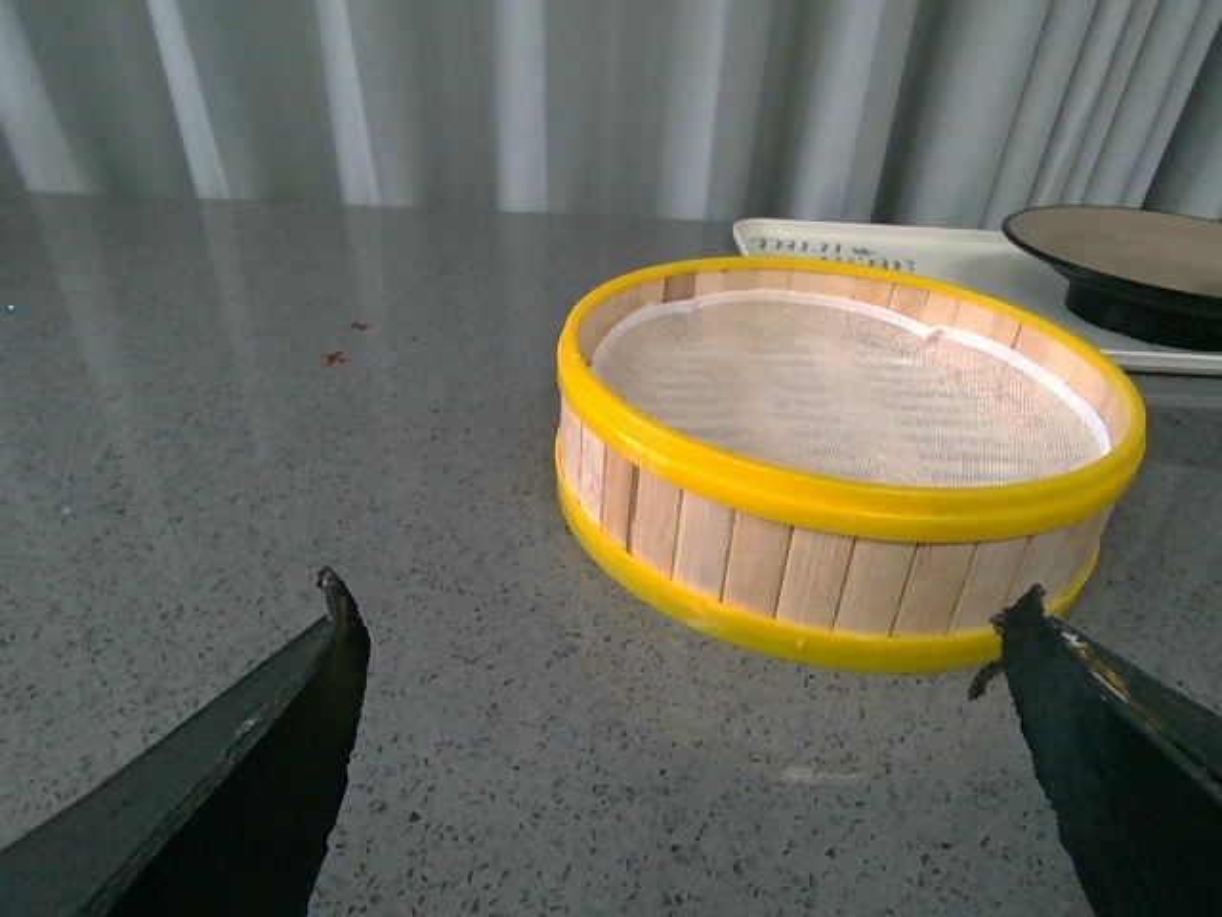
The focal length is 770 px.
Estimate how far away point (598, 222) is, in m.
0.726
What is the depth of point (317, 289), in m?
0.526
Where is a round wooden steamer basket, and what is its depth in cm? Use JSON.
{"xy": [791, 564], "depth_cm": 22.4}
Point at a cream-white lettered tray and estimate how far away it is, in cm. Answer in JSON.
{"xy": [978, 258], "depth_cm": 66.4}
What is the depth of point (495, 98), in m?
0.670
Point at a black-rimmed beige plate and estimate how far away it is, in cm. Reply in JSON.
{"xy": [1152, 297], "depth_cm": 44.7}
